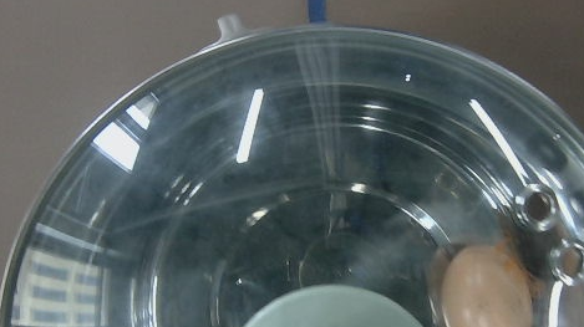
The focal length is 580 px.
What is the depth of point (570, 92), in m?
0.326
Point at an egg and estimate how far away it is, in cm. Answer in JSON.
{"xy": [485, 291], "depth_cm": 26.4}
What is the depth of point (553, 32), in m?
0.322
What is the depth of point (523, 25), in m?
0.322
